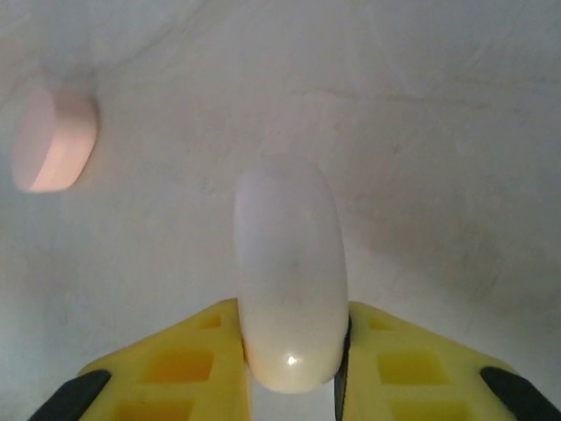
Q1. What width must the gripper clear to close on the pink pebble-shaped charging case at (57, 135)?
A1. 41 millimeters

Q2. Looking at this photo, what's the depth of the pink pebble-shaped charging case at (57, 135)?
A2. 199 millimeters

